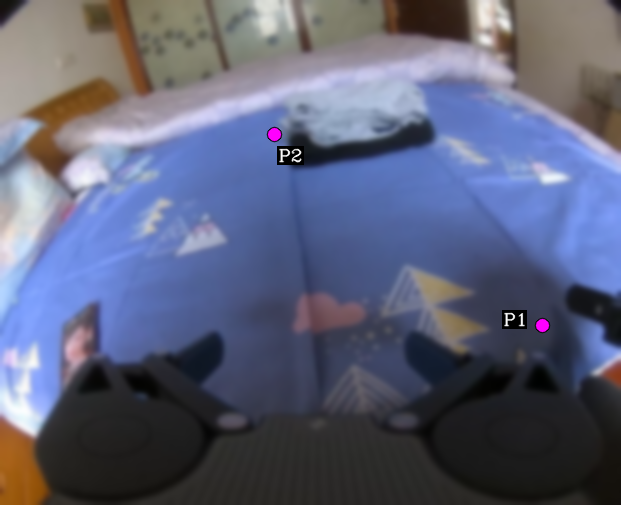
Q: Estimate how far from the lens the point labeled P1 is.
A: Roughly 8.1in from the viewpoint.
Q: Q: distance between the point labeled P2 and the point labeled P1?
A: I'd say 25.5in.
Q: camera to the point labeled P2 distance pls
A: Its depth is about 25.0in.
